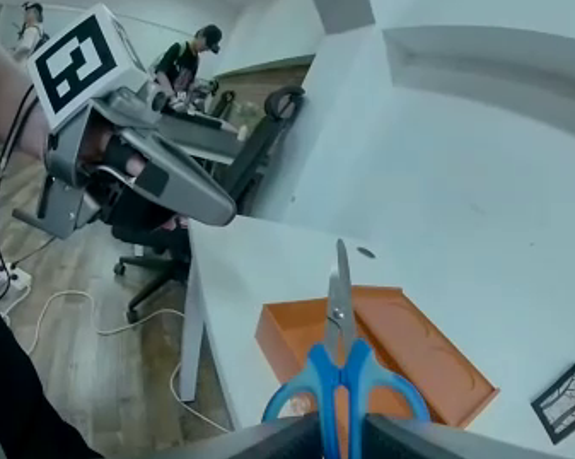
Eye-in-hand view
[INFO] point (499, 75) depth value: 73.5cm
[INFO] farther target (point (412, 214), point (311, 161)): Point (311, 161)
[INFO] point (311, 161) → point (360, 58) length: 55.6cm
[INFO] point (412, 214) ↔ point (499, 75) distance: 65.2cm
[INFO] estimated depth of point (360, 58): 114.5cm
